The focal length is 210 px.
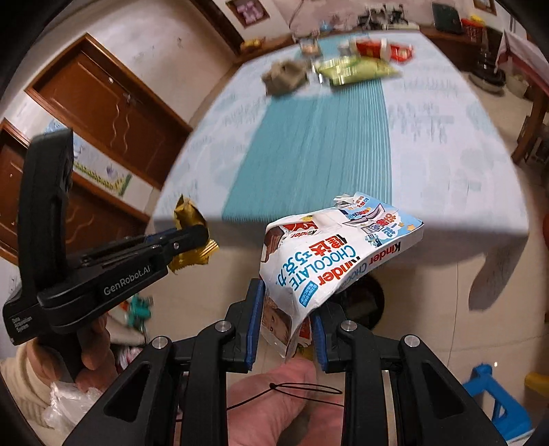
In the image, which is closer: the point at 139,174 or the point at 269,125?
the point at 269,125

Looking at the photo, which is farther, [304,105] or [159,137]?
[159,137]

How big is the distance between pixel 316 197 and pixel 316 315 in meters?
0.179

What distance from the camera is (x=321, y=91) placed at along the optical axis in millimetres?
338

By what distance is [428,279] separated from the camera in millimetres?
640

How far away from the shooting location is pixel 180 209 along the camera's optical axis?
0.637 feet

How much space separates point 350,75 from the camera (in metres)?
0.286

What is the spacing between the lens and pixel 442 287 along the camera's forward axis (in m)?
0.602

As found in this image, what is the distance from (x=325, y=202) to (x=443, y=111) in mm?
241

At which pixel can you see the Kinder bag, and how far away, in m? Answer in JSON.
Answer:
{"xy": [329, 254], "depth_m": 0.101}

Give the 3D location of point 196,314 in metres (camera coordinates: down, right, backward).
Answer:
(0.475, -0.509, -1.107)

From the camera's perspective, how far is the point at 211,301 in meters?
1.087

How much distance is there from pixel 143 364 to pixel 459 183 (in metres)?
0.291

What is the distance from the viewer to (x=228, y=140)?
399 mm

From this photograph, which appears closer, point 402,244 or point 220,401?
point 220,401

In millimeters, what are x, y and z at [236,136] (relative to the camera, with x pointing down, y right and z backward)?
(-198, -95, -393)

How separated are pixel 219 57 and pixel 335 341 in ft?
12.741

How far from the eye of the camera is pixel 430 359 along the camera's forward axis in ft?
0.168
